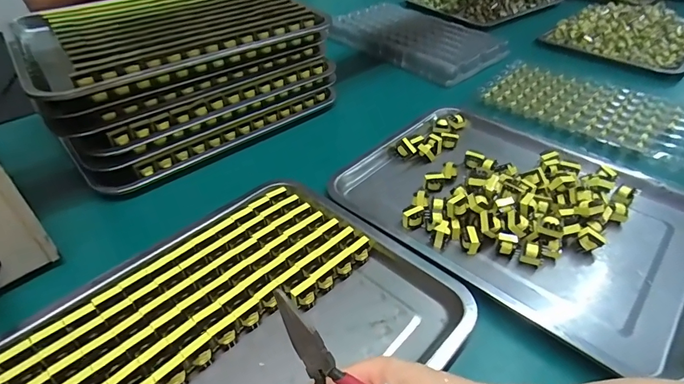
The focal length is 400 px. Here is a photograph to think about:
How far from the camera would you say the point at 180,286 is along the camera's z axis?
37.7 centimetres

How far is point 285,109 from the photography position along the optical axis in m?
0.63

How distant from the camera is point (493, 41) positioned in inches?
31.06

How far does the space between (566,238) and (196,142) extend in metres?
0.48

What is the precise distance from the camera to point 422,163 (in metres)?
0.56

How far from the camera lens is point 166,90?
0.51 m

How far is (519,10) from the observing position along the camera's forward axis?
1007 mm

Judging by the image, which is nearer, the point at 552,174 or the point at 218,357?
the point at 218,357

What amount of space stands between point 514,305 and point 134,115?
478 millimetres

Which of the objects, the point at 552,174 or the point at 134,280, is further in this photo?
the point at 552,174

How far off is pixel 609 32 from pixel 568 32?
0.08 m

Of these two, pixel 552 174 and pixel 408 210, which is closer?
pixel 408 210

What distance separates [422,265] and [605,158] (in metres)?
0.36

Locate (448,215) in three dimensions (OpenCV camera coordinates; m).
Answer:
(0.118, 0.026, 0.438)

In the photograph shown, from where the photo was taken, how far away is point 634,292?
1.256 feet

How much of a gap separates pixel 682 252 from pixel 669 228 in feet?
0.12

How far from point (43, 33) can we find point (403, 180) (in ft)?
1.84

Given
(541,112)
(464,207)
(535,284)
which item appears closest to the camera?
(535,284)

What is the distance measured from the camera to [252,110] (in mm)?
603

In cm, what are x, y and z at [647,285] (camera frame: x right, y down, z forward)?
(30.2, 9.2, 39.0)

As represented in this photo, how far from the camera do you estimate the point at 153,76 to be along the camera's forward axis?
0.48 meters

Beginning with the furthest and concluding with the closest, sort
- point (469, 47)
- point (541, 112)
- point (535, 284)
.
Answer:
1. point (469, 47)
2. point (541, 112)
3. point (535, 284)

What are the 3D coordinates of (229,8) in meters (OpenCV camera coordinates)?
(-0.168, -0.275, 0.595)
